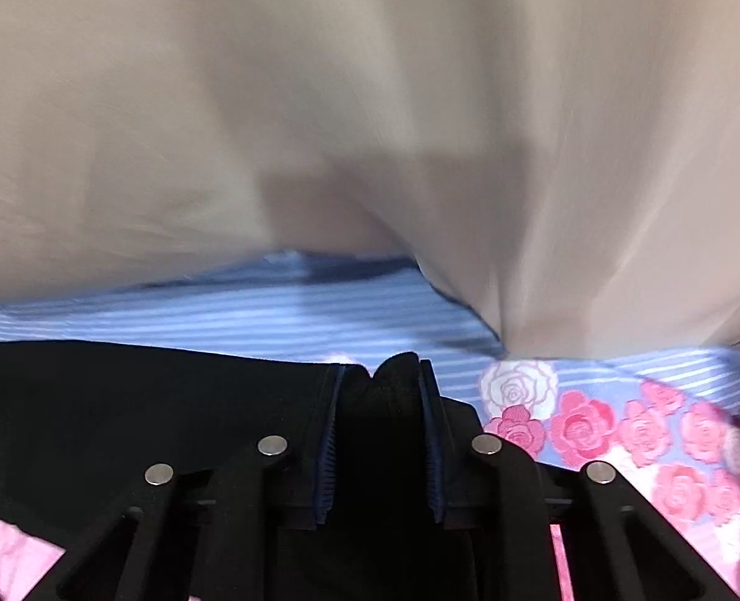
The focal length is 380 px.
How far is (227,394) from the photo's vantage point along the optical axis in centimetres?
17.3

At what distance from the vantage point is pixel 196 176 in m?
0.114

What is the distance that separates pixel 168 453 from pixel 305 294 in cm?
11.0

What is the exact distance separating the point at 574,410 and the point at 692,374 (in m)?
0.070

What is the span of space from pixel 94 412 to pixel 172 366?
2.46 inches

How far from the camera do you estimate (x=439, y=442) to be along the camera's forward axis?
81 millimetres

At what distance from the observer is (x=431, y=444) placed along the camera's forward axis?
0.269 feet

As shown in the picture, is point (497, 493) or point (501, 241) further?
point (501, 241)

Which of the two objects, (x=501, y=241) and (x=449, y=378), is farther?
(x=449, y=378)

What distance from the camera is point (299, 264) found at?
213mm

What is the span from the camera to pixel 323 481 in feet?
0.234

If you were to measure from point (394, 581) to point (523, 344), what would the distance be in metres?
0.109

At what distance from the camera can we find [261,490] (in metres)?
0.065

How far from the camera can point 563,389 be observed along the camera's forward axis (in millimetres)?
154

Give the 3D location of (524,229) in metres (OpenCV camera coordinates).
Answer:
(0.045, -0.020, 0.103)

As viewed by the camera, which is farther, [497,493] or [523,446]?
[523,446]

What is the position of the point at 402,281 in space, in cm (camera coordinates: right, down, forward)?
(1.7, -1.0, 19.8)

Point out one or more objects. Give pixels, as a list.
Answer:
- beige quilt (382,59)
